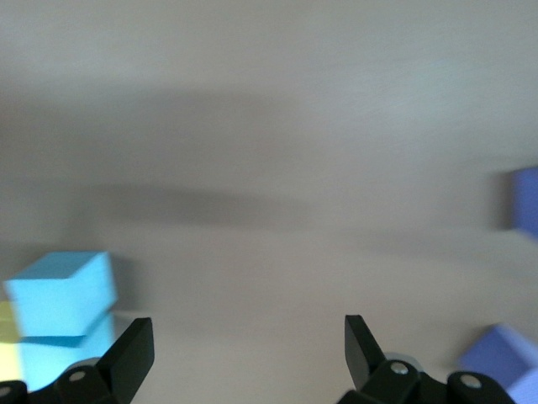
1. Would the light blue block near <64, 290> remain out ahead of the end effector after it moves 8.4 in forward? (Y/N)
N
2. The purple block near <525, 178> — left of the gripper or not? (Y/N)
N
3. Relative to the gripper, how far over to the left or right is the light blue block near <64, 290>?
7 in to the left
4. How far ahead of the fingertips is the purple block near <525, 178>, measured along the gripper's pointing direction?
5 in
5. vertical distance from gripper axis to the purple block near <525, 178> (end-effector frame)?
3 in up
